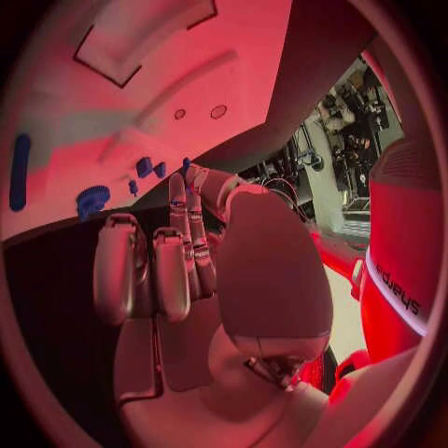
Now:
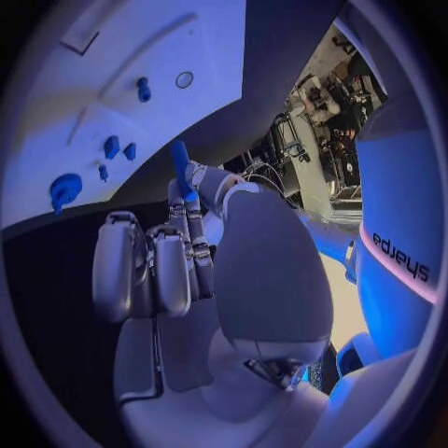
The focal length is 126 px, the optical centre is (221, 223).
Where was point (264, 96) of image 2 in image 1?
[285, 119]
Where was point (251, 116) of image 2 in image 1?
[271, 135]
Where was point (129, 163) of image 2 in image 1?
[158, 179]
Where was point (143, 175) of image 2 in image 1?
[166, 185]
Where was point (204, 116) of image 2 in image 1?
[230, 138]
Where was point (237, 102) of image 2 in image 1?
[261, 125]
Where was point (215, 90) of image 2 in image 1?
[242, 117]
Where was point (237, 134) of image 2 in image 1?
[256, 150]
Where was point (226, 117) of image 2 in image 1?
[248, 137]
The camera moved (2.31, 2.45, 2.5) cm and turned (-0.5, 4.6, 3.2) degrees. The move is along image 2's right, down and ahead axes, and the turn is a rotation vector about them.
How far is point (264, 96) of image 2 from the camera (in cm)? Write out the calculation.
In image 1: (285, 119)
Lens distortion: too large to triangulate
Estimated depth ≈ 22.1 cm
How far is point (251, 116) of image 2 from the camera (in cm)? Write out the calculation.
In image 1: (271, 135)
Lens distortion: too large to triangulate
Estimated depth ≈ 28.9 cm
